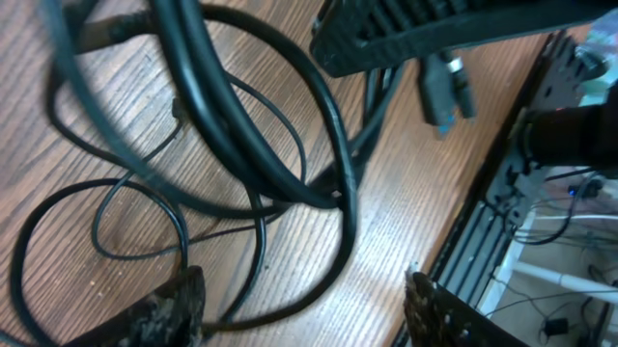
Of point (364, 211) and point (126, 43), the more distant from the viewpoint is point (364, 211).
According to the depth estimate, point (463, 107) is 134 millimeters from the camera.
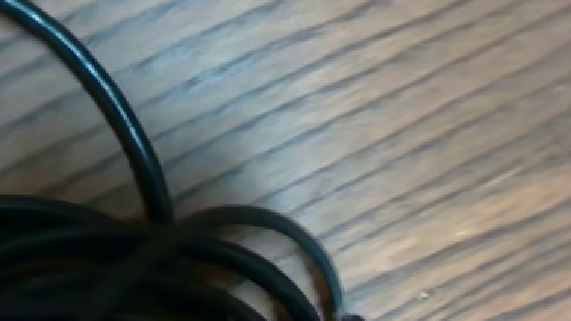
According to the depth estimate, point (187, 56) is 110 millimeters from the camera.
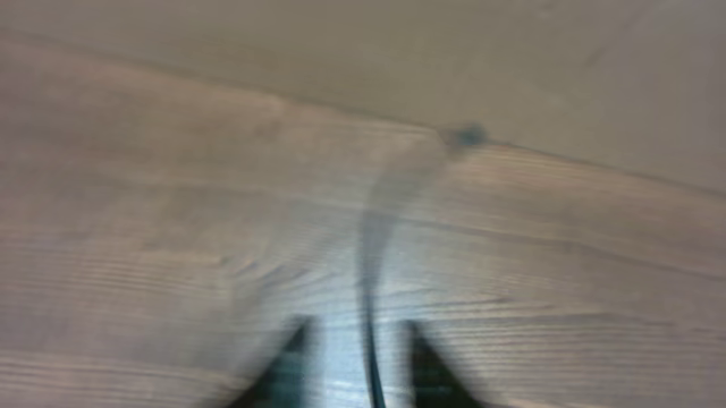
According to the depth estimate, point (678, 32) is 409 millimeters from the camera.
